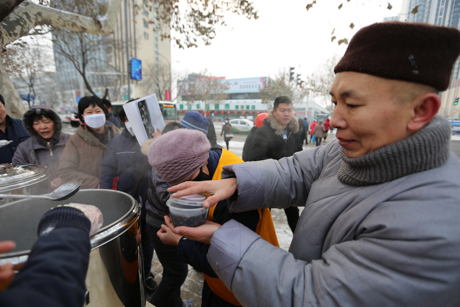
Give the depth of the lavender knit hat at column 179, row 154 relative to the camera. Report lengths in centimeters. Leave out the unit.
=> 89.9
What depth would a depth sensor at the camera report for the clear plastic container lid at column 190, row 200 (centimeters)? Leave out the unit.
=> 76.7
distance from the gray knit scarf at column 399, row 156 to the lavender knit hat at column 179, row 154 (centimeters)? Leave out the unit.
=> 64.9
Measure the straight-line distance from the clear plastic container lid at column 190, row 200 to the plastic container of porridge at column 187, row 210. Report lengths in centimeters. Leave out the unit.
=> 4.4
